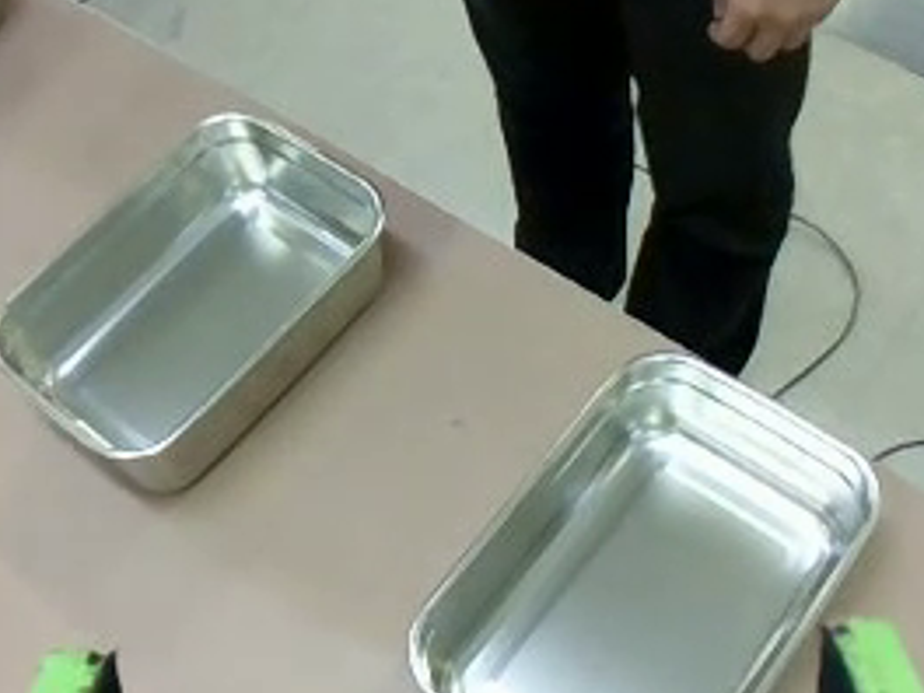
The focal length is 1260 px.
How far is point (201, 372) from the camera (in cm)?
62.9
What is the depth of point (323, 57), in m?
2.044
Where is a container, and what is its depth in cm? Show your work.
Location: (180, 313)
Opposite edges: (66, 428), (333, 161)
Size in the image = sqrt((333 - 66)^2 + (428 - 161)^2) = 378 px
Real size: about 19.1 cm
Depth = focal length * real size / size in the image = 1260 * 19.1 / 378 = 63.7 cm
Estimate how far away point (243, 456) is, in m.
0.598
